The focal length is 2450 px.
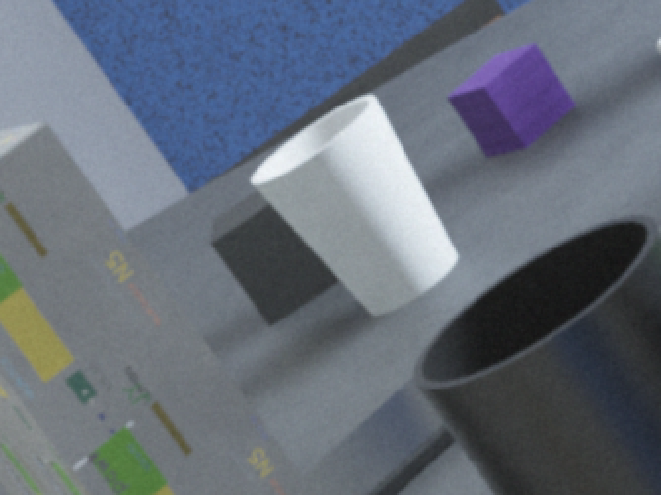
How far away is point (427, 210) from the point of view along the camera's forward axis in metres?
1.19

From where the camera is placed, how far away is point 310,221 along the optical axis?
1177 millimetres

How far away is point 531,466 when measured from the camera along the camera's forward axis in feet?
2.19

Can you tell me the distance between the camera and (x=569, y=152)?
1.25 meters
